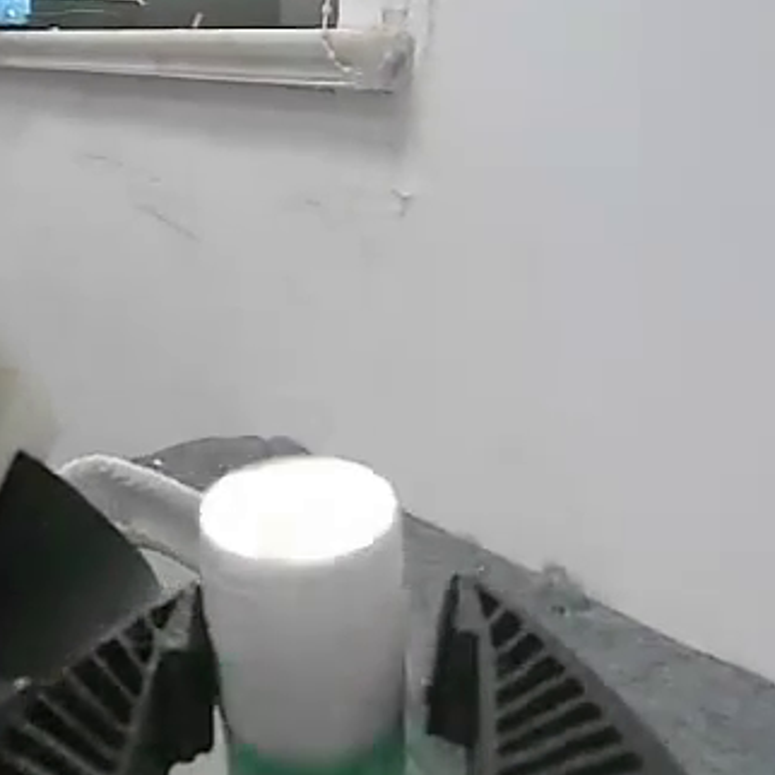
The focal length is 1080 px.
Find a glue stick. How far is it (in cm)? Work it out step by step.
Pixel: (299, 530)
Opposite edges: (224, 725), (402, 711)
Span in pixels = sqrt((402 - 224)^2 + (725 - 711)^2) = 179 px
True span ≈ 2.0 cm
Distance from the camera = focal length * true span / span in pixels = 1080 * 2.0 / 179 = 12.1 cm
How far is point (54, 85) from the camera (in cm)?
101.8
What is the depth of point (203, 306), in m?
0.863
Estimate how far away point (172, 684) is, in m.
0.112
